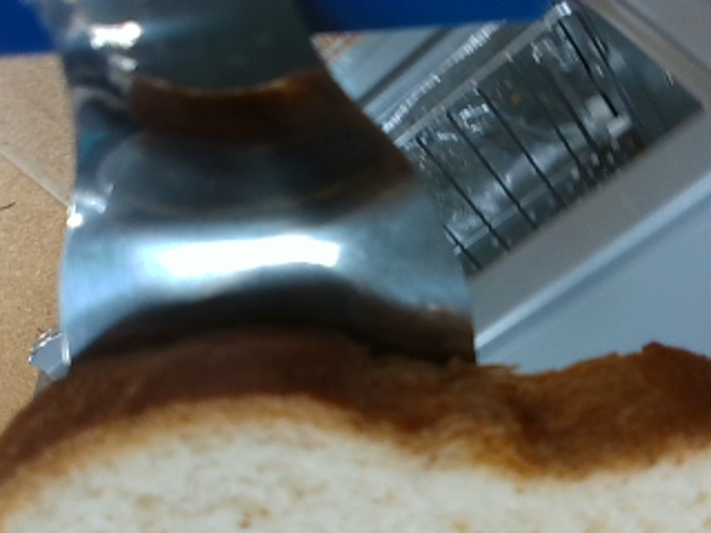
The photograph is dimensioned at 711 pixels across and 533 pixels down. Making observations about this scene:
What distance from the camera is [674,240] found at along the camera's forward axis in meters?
0.234

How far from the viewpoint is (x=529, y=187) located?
0.416m

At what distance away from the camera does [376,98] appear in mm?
365

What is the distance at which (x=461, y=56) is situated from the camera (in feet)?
1.146

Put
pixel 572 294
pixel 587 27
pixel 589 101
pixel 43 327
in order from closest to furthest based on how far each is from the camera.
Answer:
pixel 572 294 < pixel 587 27 < pixel 589 101 < pixel 43 327

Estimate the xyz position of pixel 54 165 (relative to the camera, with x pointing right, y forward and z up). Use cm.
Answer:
(-20.2, 44.3, 6.4)

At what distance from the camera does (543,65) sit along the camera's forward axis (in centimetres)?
37.5

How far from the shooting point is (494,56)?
0.361 metres

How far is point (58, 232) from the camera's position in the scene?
47.1 centimetres

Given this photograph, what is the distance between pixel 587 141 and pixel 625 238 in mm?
183

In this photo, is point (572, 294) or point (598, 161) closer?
point (572, 294)

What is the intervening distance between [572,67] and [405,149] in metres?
0.101

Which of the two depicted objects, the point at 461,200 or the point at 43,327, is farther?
the point at 43,327

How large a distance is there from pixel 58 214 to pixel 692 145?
394mm

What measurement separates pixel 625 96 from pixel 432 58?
0.324ft

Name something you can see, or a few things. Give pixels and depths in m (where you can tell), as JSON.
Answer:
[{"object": "oven rack", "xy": [523, 138], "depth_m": 0.402}, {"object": "held slice", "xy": [356, 456]}]

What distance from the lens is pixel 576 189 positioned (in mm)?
413

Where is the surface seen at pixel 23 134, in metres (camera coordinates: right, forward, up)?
(-0.215, 0.429, 0.081)
